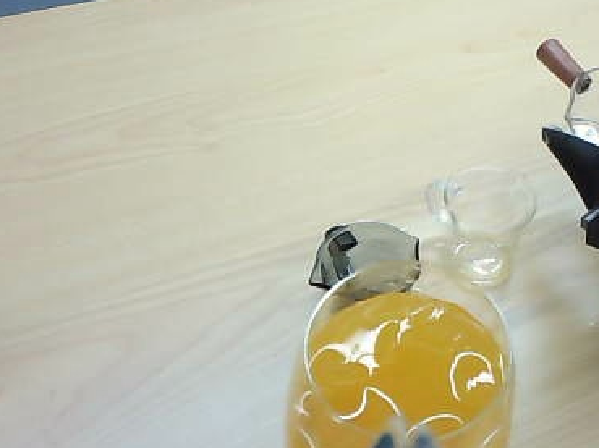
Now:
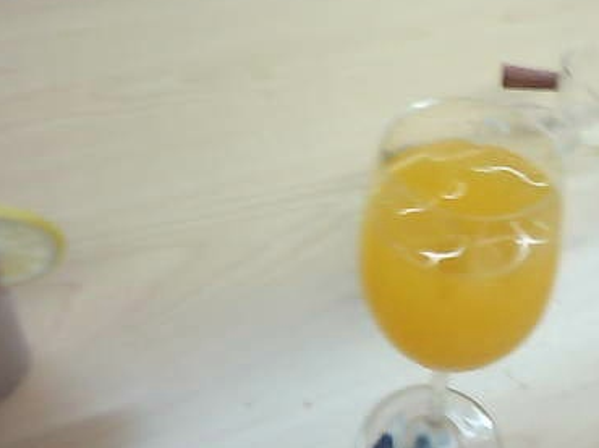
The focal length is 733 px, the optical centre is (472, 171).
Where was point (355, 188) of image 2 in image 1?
[301, 259]
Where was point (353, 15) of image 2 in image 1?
[301, 50]
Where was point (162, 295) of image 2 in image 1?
[89, 400]
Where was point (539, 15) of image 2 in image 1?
[498, 45]
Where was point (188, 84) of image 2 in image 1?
[120, 141]
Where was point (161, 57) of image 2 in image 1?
[91, 108]
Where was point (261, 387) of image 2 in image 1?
out of view
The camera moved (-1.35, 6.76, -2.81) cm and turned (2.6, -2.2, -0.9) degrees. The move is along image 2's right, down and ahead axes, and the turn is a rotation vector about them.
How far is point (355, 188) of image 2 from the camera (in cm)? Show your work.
Same point in image 1: (301, 259)
Lens distortion: small
Without the rotation = (301, 259) rotated by (-2.6, 2.2, 0.9) degrees = (328, 290)
Shift in y = 290 - 188 = 102 px
Pixels from centre = 290 - 171 = 119 px
Depth = (focal length * move down - pixels from centre * move ahead) / shift = (733 * 6.76 - 119 * (-2.81)) / 102 = (4955.08 - (-334.39)) / 102 = 5289.47 / 102 = 51.9 cm
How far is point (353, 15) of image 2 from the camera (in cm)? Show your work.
Same point in image 1: (301, 50)
Lens distortion: small
Without the rotation = (301, 50) rotated by (-2.6, 2.2, 0.9) degrees = (333, 82)
Shift in y = 82 - 15 = 67 px
Pixels from centre = 82 - 171 = -89 px
Depth = (focal length * move down - pixels from centre * move ahead) / shift = (733 * 6.76 - (-89) * (-2.81)) / 67 = (4955.08 - 250.09) / 67 = 4704.99 / 67 = 70.2 cm
